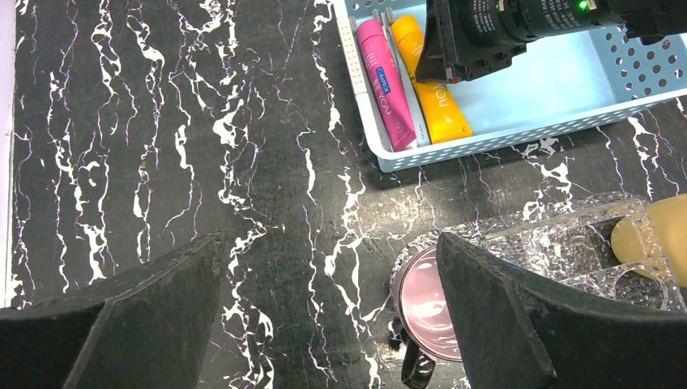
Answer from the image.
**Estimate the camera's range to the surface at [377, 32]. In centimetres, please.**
38 cm from the camera.

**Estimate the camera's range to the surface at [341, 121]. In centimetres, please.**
39 cm from the camera.

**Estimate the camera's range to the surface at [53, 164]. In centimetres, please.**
41 cm from the camera.

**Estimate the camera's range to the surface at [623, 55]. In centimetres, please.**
36 cm from the camera.

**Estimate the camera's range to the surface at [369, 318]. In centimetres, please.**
35 cm from the camera.

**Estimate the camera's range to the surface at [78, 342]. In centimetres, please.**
6 cm from the camera.

